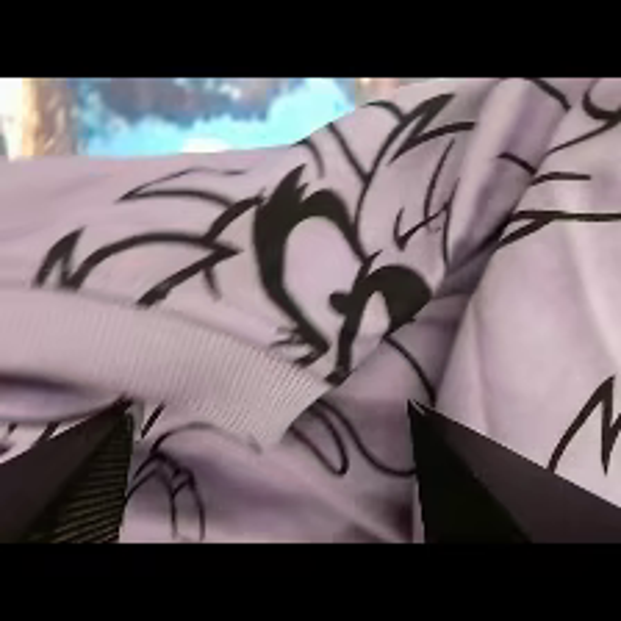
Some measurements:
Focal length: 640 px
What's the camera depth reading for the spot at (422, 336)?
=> 18.8 centimetres
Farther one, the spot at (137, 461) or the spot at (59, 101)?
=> The spot at (59, 101)
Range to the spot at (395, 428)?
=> 19.0 centimetres
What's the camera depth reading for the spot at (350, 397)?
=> 19.1 centimetres
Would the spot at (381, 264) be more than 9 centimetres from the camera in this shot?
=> Yes
